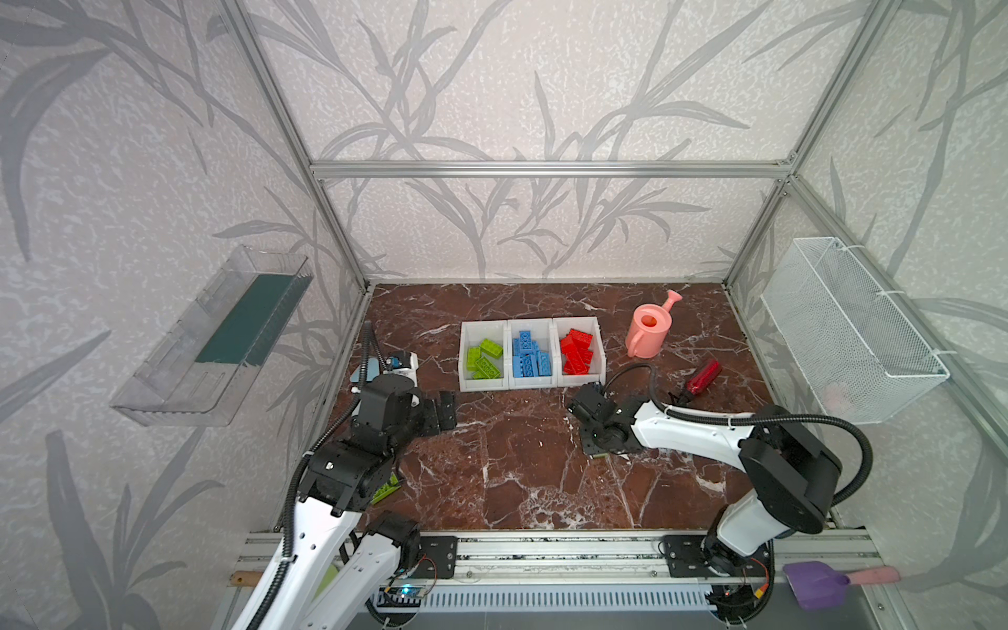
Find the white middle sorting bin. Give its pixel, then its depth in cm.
(539, 329), 106.3 cm
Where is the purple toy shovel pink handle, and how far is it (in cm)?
(816, 585), 71.5 cm
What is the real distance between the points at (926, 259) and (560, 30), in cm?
78.3
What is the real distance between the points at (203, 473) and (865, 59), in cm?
146.5
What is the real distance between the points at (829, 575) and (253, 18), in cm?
150.1
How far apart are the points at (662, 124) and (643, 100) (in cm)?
7.7
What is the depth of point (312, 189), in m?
0.973
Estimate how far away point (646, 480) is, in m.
0.849
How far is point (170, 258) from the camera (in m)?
0.614
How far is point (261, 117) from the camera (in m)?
0.819
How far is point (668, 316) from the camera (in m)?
0.992
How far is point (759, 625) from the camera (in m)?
0.686
